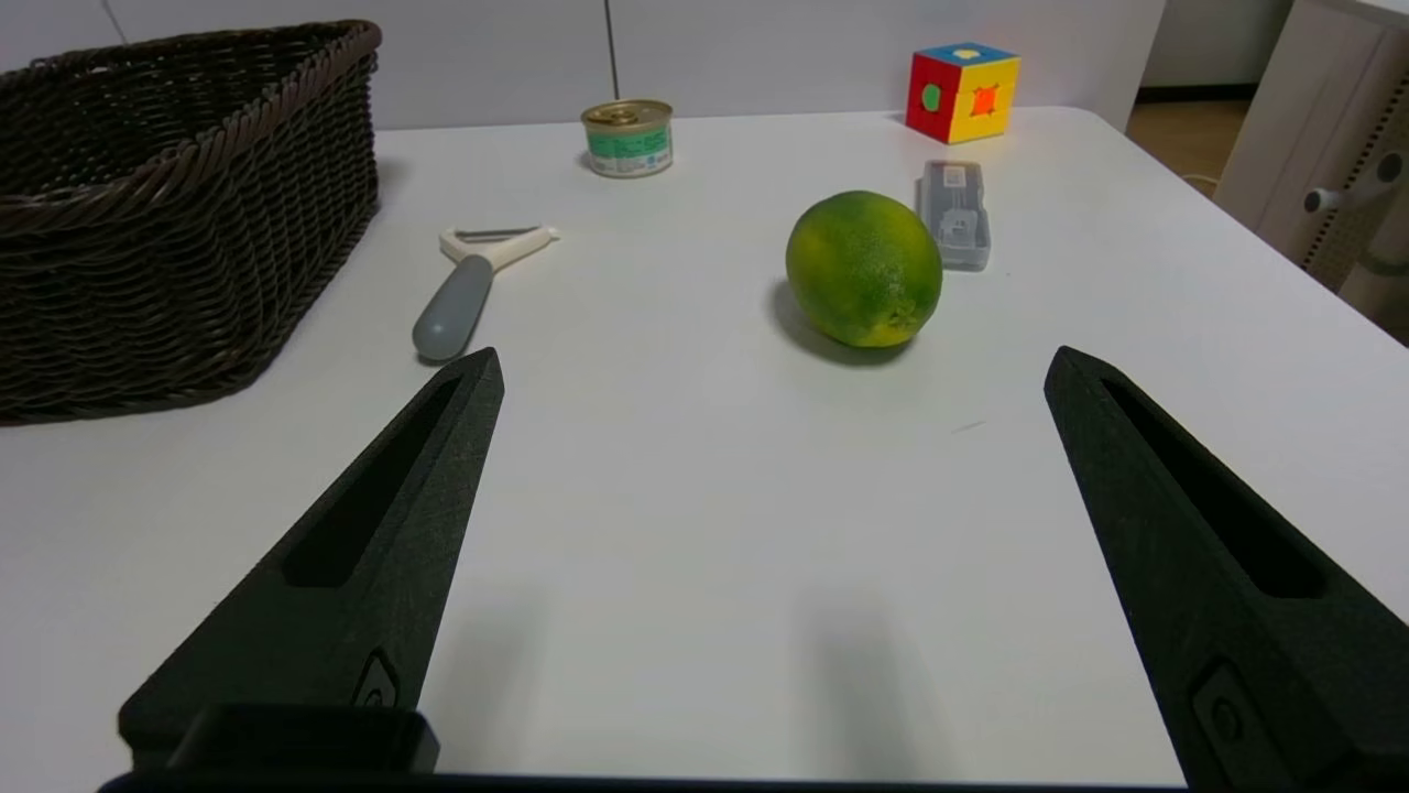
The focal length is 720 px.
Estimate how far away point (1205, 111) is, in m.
2.591
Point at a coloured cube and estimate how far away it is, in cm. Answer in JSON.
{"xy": [961, 73], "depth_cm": 51.2}
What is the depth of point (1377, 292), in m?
1.101
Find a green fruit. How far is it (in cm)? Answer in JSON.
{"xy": [863, 251], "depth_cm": 29.6}
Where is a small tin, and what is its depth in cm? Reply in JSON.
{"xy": [629, 125], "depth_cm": 49.5}
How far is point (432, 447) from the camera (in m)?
0.099
